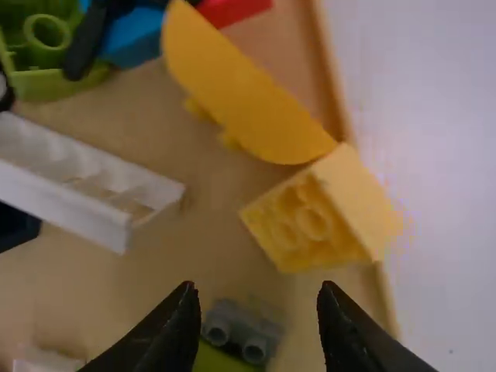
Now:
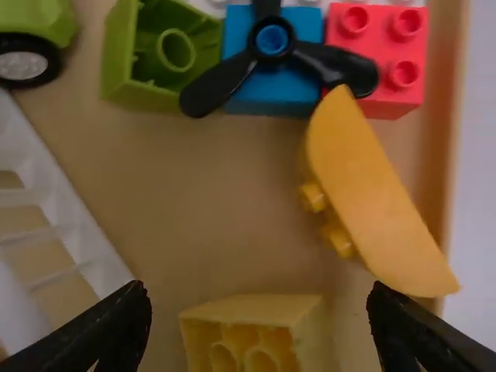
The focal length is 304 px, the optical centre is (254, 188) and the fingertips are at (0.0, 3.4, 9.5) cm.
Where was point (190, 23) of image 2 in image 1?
[48, 1]
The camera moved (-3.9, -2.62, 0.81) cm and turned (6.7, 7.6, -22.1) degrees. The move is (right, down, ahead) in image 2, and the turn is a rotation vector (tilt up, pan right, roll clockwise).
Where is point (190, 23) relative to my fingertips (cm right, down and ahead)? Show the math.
In image 1: (48, 1)
Lens distortion: small
With the camera's turn undone = (48, 1) rotated by (-6.7, -7.6, 22.1) degrees = (87, -36)
Disparity in x = 87 − 190 = -103 px
Pixels from centre = 87 − 254 = -167 px
Depth = (focal length × move right − pixels from centre × move ahead) ÷ disparity = (304 × (-3.9) − (-167) × 0.81) ÷ (-103) = (-1185.6 − (-135.27)) ÷ (-103) = -1050.33 ÷ (-103) = 10.2 cm
Right of the camera = (x − centre x) × depth ÷ focal length = (190 − 254) × 10.2 ÷ 304 = -2.1 cm
Down from the camera = (y − centre y) × depth ÷ focal length = (23 − 188) × 10.2 ÷ 304 = -5.5 cm
From the fingertips = (right, down, depth) − fingertips = (-2.1, -5.5, 10.2) − (0.0, 3.4, 9.5) = (-2.1, -8.9, 0.7) cm
Between the fingers? no
